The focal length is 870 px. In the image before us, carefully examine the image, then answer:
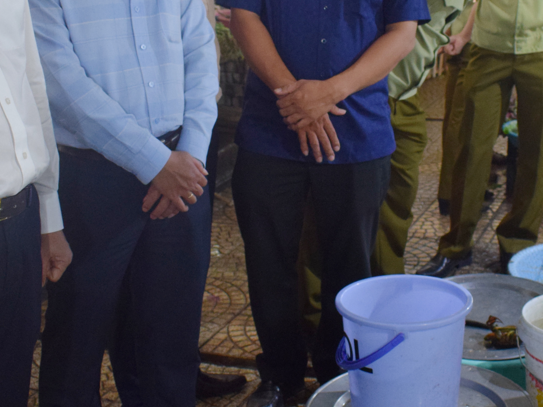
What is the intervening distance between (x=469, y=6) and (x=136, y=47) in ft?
7.18

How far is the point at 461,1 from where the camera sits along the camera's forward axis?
319cm

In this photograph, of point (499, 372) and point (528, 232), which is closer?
point (499, 372)

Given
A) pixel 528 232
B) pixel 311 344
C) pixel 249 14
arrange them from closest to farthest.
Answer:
1. pixel 249 14
2. pixel 311 344
3. pixel 528 232

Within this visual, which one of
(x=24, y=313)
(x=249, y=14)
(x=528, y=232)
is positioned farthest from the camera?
(x=528, y=232)

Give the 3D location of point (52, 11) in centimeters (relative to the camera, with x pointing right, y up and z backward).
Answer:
(-54, 48, -217)

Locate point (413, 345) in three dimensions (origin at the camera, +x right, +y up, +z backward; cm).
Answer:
(36, -36, -220)

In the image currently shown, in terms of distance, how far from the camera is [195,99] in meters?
2.44

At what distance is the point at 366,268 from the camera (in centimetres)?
283

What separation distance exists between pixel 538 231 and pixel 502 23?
3.77 feet

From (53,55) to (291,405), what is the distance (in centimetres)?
153

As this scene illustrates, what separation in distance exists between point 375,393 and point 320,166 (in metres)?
0.75

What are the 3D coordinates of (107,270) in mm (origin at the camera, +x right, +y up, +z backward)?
(-421, -171, -2317)

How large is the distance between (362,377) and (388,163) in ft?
2.58

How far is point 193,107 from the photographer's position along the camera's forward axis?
2.43 meters

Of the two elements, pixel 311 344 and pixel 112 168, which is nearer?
pixel 112 168

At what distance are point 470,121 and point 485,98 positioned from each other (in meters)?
0.13

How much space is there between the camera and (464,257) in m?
4.08

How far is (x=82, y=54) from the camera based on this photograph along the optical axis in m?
2.20

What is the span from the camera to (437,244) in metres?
4.43

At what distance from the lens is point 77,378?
236 cm

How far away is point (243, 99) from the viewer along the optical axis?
4.00 m
